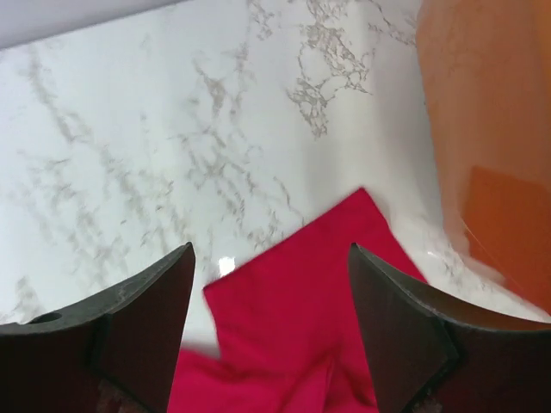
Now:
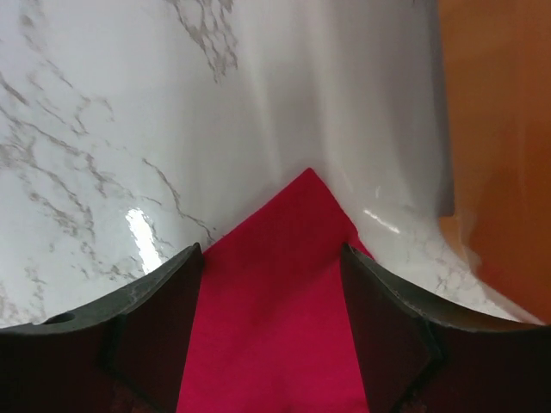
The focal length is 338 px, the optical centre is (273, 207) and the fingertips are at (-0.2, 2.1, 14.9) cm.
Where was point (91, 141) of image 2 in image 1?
[250, 166]
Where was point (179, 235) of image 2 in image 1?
[287, 218]
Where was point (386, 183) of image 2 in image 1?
[409, 199]
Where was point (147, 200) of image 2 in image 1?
[273, 198]
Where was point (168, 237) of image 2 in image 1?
[282, 219]
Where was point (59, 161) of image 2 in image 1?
[234, 175]
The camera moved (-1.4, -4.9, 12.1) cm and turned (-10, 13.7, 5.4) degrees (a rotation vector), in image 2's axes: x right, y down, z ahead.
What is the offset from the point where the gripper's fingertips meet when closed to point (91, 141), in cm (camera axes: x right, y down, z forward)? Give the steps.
Match in image 1: (250, 166)
Lens distortion: small
With the camera's turn undone = (250, 166) rotated by (10, -13.7, -5.4) degrees = (156, 107)
Parallax in x = 156 - 91 = 65 px
Pixels from centre = 156 - 273 = -117 px
Depth = (focal length × move right - pixels from centre × move ahead) / parallax = (338 × (-1.4) - (-117) × 12.1) / 65 = (-473.2 - (-1415.7)) / 65 = 942.5 / 65 = 14.5 cm
Right of the camera = (x - centre x) × depth / focal length = (91 - 273) × 14.5 / 338 = -7.8 cm
Down from the camera = (y - centre y) × depth / focal length = (141 - 207) × 14.5 / 338 = -2.8 cm
From the fingertips = (right, down, depth) - fingertips = (-7.8, -2.8, 14.5) - (-0.2, 2.1, 14.9) = (-7.6, -4.9, -0.4) cm
Would closing now pinch that exact spot? no
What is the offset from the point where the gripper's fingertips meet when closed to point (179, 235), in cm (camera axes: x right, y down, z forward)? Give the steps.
Match in image 1: (287, 218)
Lens distortion: small
With the camera's turn undone = (287, 218) rotated by (10, -13.7, -5.4) degrees = (203, 161)
Parallax in y = 161 - 235 = -74 px
Pixels from centre = 161 - 207 = -46 px
Depth = (focal length × move down - pixels from centre × move ahead) / parallax = (338 × (-4.9) - (-46) × 12.1) / (-74) = (-1656.2 - (-556.6)) / (-74) = -1099.6 / (-74) = 14.9 cm
Right of the camera = (x - centre x) × depth / focal length = (179 - 273) × 14.9 / 338 = -4.1 cm
Down from the camera = (y - centre y) × depth / focal length = (235 - 207) × 14.9 / 338 = 1.2 cm
From the fingertips = (right, down, depth) - fingertips = (-4.1, 1.2, 14.9) - (-0.2, 2.1, 14.9) = (-3.9, -0.9, 0.0) cm
Would closing now pinch that exact spot? maybe
